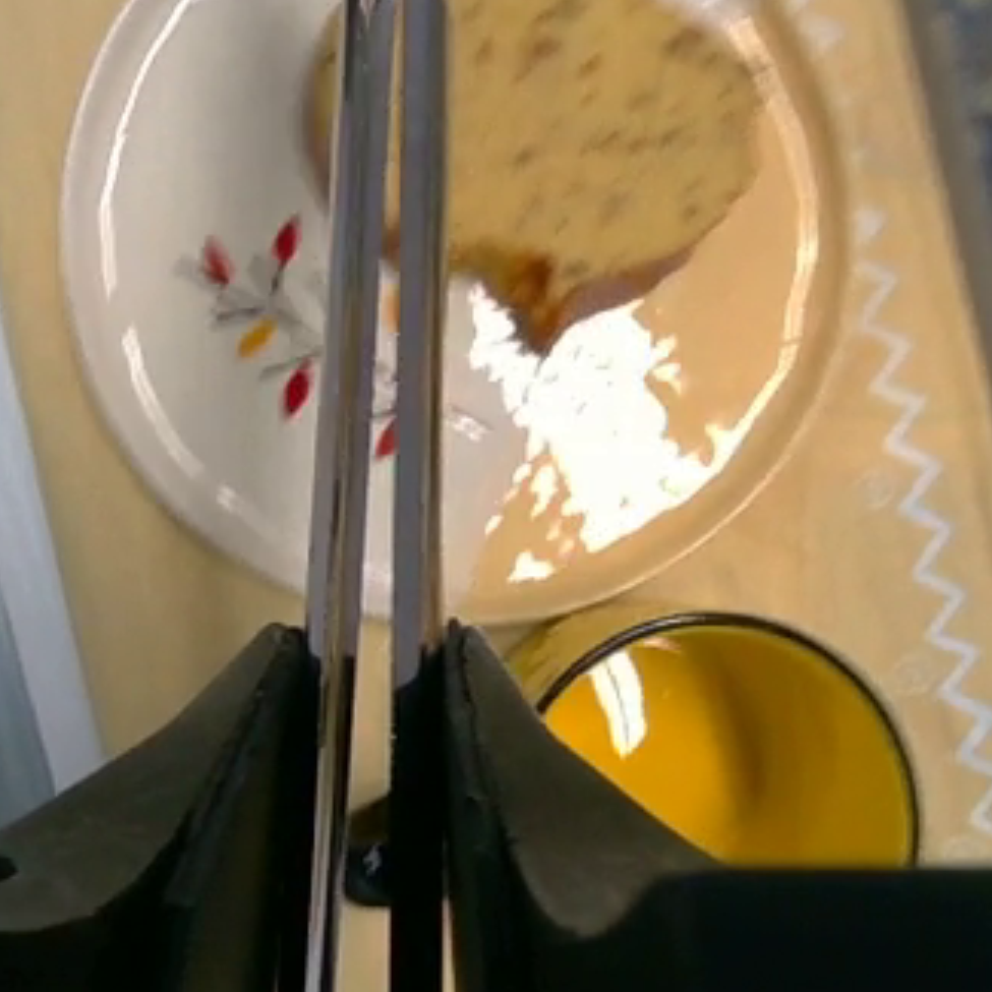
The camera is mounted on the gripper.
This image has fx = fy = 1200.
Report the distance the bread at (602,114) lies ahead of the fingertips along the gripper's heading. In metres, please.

Around 0.180 m to go.

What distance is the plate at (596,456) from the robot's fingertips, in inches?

7.0 in away.

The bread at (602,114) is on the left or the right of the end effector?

It's right for the bread at (602,114).

